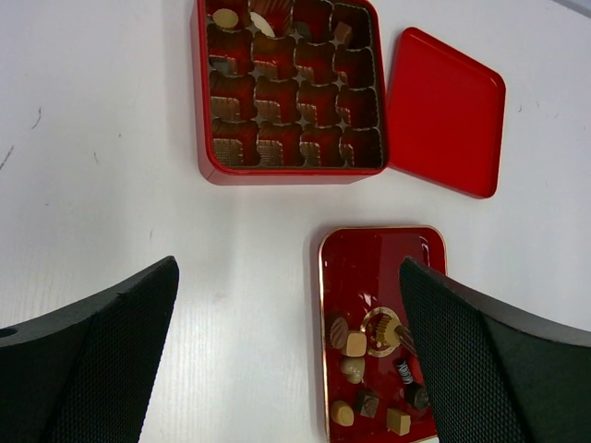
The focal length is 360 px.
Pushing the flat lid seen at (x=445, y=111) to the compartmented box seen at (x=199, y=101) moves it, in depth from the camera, closer
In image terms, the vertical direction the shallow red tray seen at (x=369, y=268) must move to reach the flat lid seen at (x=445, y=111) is up.
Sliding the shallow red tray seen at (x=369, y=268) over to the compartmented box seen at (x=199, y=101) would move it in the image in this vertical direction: up.
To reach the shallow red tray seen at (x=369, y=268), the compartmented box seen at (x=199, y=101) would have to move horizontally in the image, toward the right.
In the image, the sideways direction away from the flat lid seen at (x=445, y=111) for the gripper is left.
